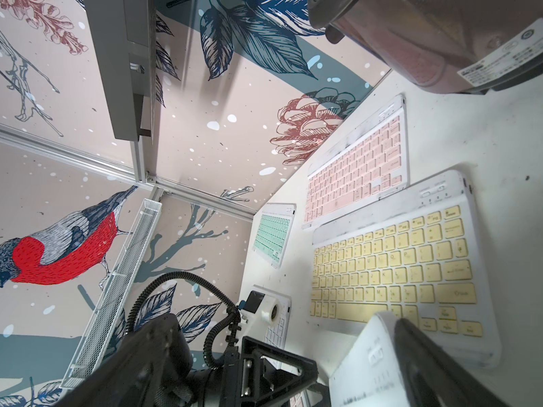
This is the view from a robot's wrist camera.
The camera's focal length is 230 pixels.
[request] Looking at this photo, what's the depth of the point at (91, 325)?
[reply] 62.1 centimeters
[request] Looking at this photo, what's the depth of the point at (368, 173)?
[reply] 33.8 centimeters
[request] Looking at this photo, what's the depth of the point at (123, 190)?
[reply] 80.0 centimeters
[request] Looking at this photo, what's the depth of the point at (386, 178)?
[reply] 30.1 centimeters
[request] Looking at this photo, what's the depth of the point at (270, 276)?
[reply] 57.4 centimeters
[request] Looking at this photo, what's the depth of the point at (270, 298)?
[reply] 33.0 centimeters
